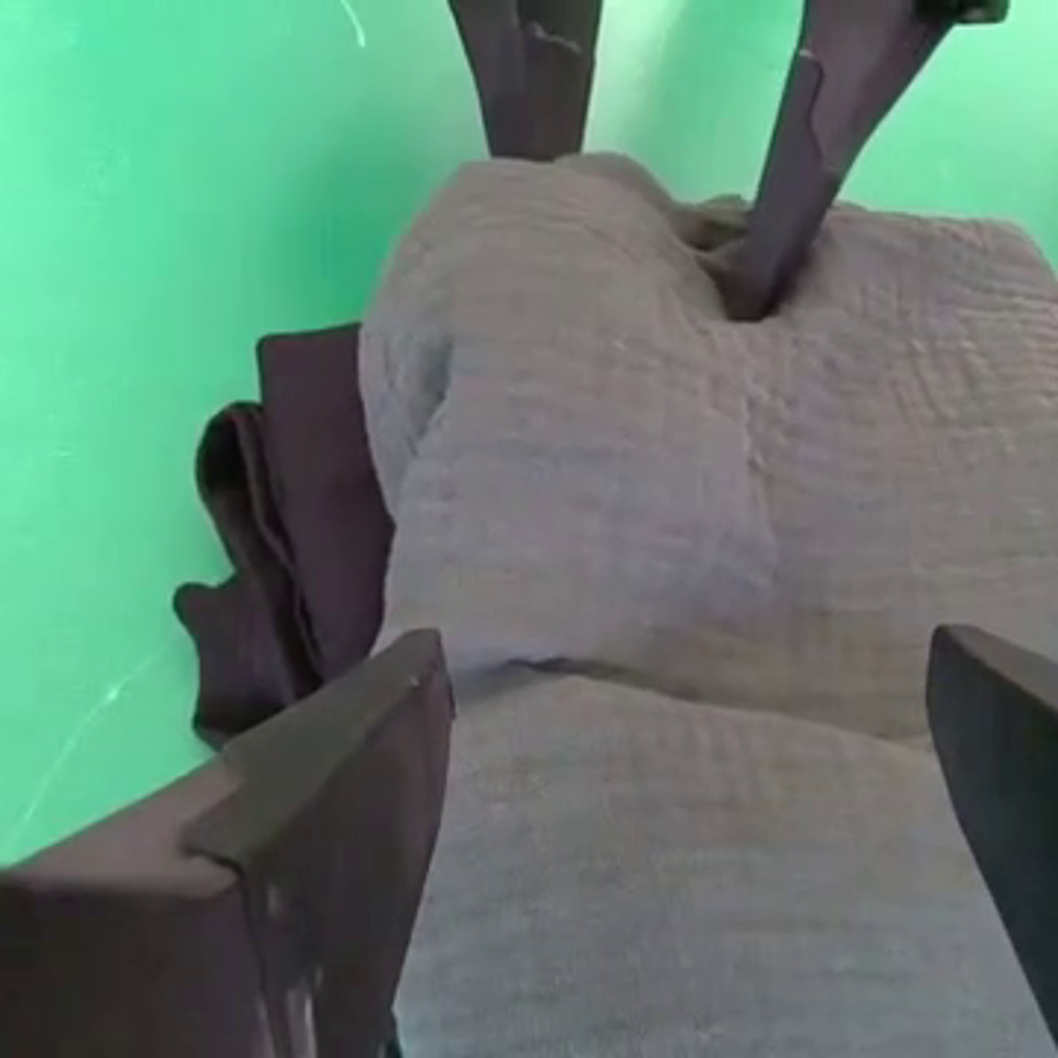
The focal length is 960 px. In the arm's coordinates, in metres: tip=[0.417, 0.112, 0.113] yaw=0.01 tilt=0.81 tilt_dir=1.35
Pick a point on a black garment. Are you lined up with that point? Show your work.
Black garment: at (295, 530)
Going straight down, the gripper lands at: (608, 760)
Gap right in the image ≈ -0.054 m
Gap up in the image ≈ 0.049 m
Image right, in the arm's axes = (cos(yaw), sin(yaw)) = (cos(0.01), sin(0.01)) = (1.000, 0.010)
Image up, in the arm's axes = (-sin(yaw), cos(yaw)) = (-0.010, 1.000)
Move = gap right × image right + gap up × image up = -0.054 × (1.000, 0.010) + 0.049 × (-0.010, 1.000) = (-0.054, 0.048) m
Target = tip + move = (0.417, 0.112) + (-0.054, 0.048) = (0.363, 0.160) m
Distance to move = √((-0.054)² + 0.048²) = 0.072 m
Lined up (within 0.02 m)? 0.072 ≥ 0.02, so no
